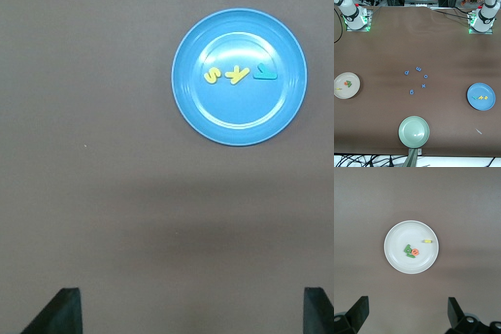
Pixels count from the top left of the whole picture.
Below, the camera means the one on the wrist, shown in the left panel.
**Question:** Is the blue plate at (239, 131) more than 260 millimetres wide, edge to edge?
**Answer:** no

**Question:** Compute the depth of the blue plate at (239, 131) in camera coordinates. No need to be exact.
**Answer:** around 23 inches

